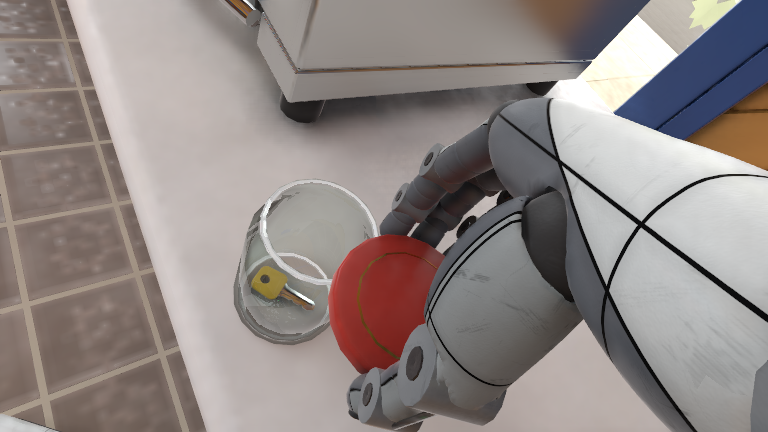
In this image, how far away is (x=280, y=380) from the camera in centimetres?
27.9

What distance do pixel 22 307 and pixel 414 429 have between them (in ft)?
3.476

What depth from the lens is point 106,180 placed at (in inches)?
41.80

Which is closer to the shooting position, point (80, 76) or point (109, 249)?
point (109, 249)

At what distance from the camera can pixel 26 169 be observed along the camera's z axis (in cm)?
99.9

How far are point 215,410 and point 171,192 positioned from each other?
167 millimetres

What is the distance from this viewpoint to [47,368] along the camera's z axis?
2.669 ft

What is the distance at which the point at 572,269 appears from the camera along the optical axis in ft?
0.241

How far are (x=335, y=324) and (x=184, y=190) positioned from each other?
0.221 meters

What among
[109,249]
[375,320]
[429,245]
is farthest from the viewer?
[109,249]

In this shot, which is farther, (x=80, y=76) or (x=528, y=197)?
(x=80, y=76)

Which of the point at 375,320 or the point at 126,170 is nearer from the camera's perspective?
the point at 375,320

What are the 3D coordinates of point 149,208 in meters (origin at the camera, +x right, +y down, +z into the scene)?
(-0.180, -0.006, 0.310)

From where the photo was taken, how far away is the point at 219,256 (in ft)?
1.012

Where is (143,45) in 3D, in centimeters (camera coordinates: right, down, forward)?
(-23.1, -16.4, 38.9)

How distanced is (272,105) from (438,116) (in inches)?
8.24

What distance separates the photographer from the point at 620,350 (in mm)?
63

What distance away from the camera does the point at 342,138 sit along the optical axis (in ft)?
1.398

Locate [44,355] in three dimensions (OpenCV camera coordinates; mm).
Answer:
(-691, 284, 822)

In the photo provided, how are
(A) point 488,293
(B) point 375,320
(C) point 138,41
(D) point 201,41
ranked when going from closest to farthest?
(A) point 488,293 → (B) point 375,320 → (C) point 138,41 → (D) point 201,41

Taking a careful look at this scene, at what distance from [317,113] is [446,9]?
15.6 centimetres

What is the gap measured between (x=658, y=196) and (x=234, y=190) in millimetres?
328

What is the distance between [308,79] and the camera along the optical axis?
35.1 centimetres
